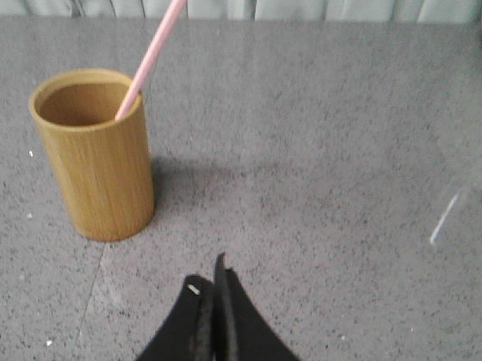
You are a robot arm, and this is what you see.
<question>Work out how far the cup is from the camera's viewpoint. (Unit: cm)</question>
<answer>around 30.5 centimeters</answer>
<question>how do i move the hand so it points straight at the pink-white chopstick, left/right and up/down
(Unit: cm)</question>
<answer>left by 2.7 centimeters, up by 7.7 centimeters</answer>
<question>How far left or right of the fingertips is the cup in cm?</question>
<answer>left by 8.0 centimeters</answer>
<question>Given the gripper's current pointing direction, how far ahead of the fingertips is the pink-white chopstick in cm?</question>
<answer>around 19.1 centimeters</answer>
